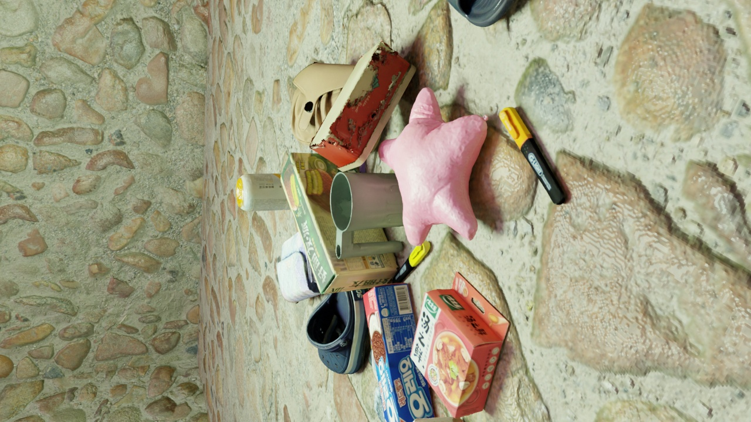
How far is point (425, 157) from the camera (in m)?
0.602
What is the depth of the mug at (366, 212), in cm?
77.2
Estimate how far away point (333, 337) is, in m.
0.877
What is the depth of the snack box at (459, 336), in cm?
64.1
